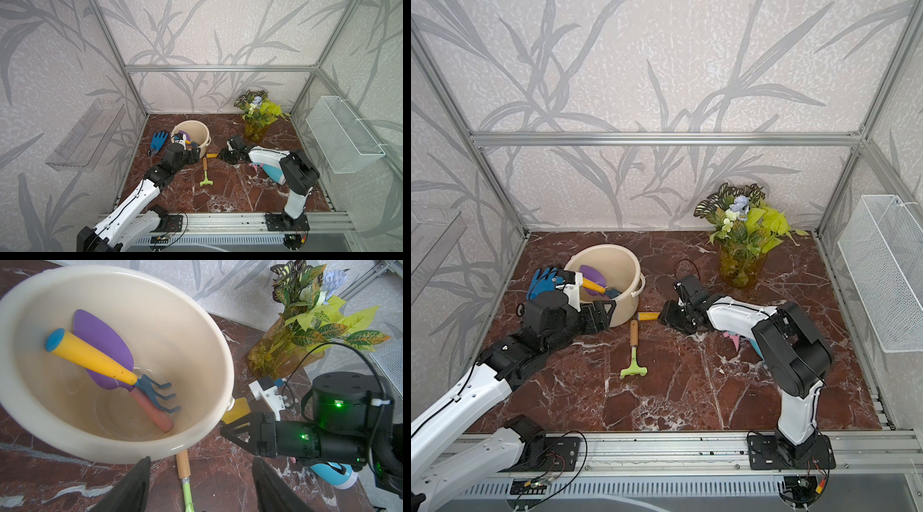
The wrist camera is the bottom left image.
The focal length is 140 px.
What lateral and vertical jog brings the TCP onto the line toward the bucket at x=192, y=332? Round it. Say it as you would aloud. one centimetre to the left; six centimetres up
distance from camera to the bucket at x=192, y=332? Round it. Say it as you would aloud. twenty-three centimetres
